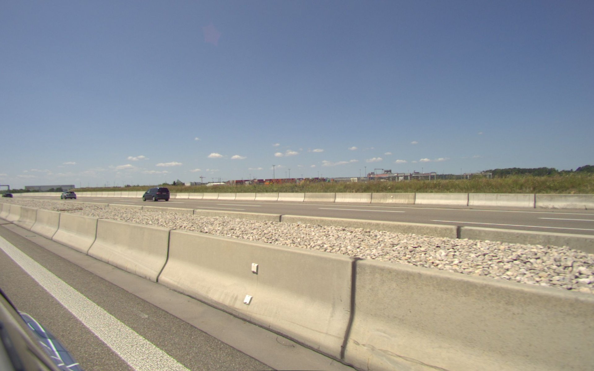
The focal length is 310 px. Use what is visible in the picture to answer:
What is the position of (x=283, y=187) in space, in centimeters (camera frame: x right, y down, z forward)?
(-99, 31, 3644)

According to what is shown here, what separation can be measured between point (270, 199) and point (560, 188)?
76.8 ft

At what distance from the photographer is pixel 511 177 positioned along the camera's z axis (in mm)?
22298

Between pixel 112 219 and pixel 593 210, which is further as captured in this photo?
pixel 593 210

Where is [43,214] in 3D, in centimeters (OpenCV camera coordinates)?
(-894, 106, 1109)

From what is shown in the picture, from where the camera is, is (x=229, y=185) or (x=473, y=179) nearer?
(x=473, y=179)

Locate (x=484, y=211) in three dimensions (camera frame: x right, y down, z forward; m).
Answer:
(10.80, 1.45, 17.37)

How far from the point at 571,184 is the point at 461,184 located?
6.43m

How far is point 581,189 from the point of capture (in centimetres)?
1906

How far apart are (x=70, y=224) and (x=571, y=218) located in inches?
721

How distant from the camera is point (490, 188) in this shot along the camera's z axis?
73.4ft

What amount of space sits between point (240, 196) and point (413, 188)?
1918cm

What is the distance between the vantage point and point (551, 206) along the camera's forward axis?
17.6m

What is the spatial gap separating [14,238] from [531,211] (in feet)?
73.9

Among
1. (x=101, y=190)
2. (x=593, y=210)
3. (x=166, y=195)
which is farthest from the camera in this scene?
(x=101, y=190)

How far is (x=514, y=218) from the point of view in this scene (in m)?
13.0

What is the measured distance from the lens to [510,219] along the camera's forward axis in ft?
42.1

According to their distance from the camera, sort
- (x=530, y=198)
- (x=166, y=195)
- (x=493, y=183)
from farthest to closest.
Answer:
(x=166, y=195), (x=493, y=183), (x=530, y=198)

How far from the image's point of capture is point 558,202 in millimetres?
17513

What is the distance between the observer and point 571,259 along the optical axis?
9.12ft

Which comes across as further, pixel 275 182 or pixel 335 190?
pixel 275 182

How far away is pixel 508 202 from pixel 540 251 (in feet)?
63.4

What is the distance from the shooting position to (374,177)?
98.0 ft
